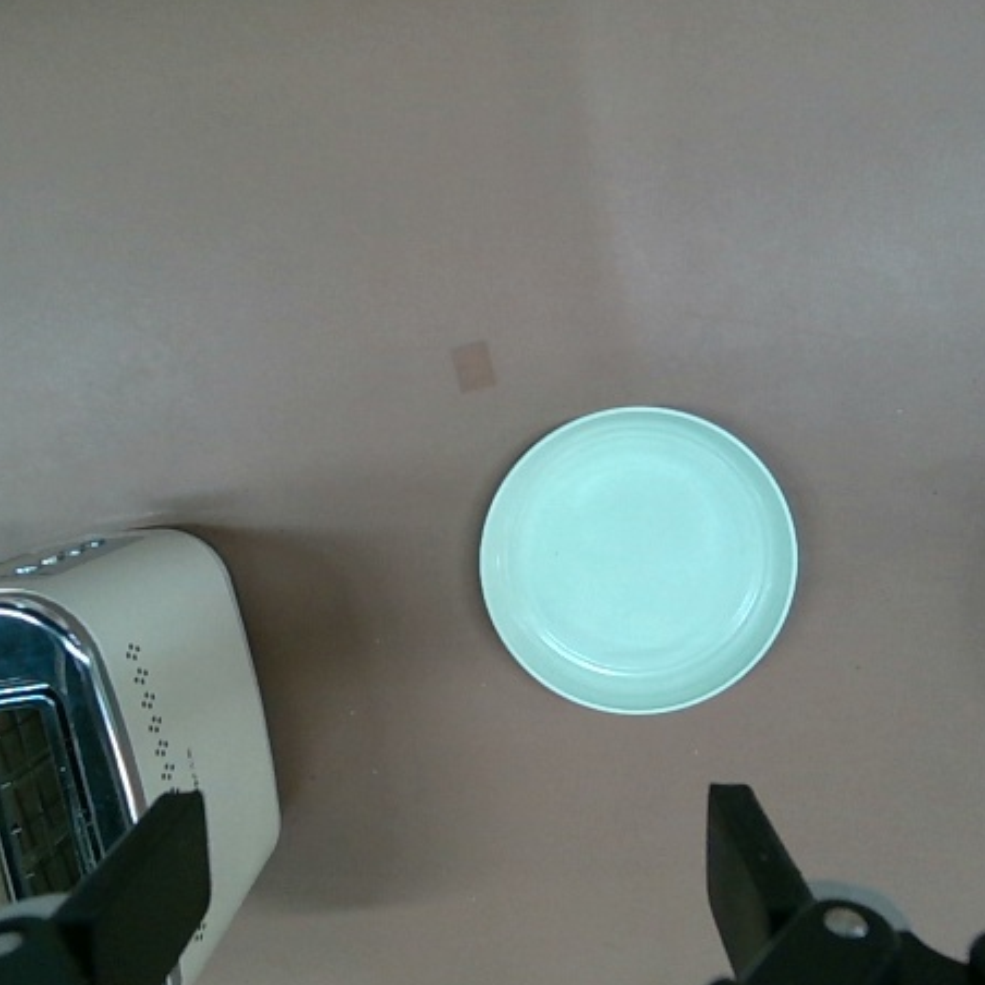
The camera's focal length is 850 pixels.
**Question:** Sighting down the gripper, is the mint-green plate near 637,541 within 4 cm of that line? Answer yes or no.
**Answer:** no

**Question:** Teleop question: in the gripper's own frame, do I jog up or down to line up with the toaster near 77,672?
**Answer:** down

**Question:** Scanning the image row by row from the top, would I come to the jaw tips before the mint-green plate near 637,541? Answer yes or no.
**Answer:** no

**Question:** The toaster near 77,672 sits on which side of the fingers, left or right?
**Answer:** left

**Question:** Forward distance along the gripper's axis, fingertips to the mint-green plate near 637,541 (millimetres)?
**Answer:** 384 mm

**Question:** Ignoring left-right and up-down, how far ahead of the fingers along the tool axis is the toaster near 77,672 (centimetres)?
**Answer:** 22.5 cm

